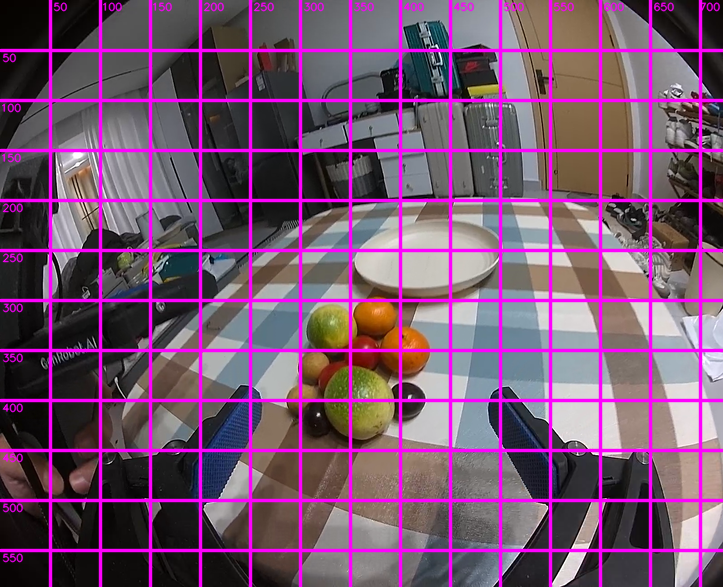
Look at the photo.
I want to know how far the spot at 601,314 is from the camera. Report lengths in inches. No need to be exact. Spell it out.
nine inches

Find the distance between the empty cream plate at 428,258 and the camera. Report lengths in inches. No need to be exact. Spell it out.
fifteen inches

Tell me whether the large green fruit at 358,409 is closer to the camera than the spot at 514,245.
yes

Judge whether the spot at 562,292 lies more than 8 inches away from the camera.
yes

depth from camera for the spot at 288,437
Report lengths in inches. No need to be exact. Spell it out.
eight inches

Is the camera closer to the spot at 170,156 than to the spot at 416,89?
no

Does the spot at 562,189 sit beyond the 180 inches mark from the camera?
no

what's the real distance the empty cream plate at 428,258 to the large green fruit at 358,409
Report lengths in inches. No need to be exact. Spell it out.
eleven inches

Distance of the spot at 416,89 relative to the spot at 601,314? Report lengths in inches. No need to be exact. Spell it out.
eighty-one inches

